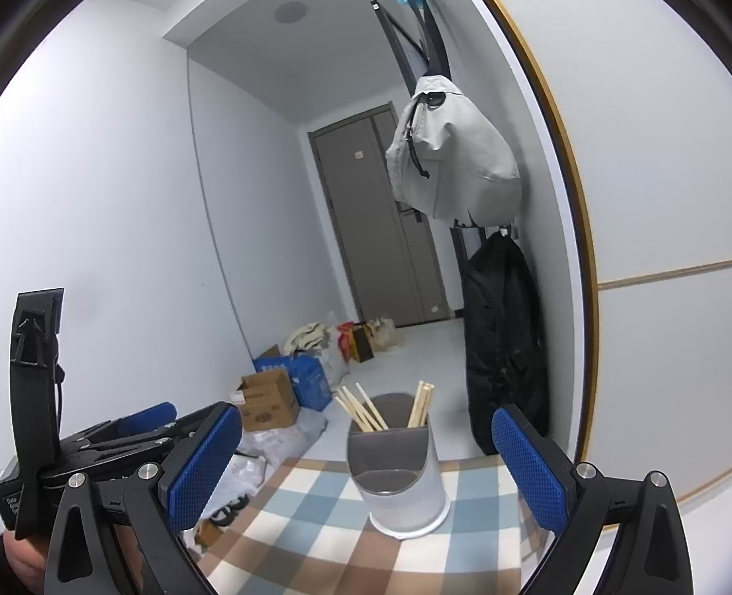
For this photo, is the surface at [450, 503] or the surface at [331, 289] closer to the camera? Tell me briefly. The nearer one is the surface at [450, 503].
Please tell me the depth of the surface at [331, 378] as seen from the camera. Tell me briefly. The depth is 1.74m.
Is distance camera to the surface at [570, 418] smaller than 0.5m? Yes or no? Yes.
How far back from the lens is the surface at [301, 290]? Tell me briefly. Roughly 2.16m.
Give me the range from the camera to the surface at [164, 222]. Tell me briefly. Somewhere near 1.12m.
